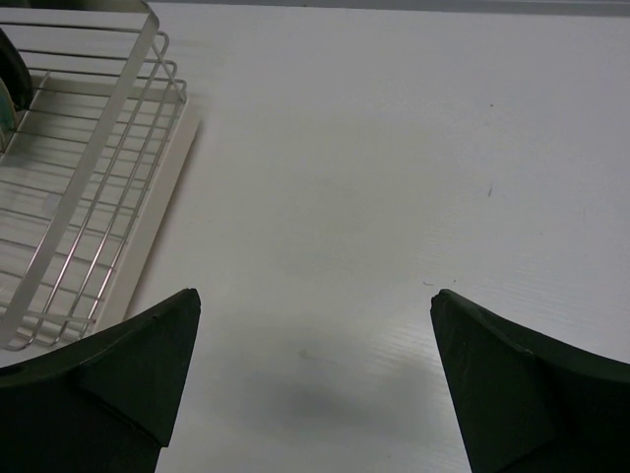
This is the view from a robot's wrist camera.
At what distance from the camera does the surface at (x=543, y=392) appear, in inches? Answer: 3.0
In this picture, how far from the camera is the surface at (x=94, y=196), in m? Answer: 0.419
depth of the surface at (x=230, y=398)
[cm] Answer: 34.3
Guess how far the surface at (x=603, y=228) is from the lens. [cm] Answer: 32.8
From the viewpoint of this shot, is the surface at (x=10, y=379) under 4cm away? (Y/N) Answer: N
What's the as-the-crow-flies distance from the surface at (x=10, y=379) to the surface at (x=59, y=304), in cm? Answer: 38.7
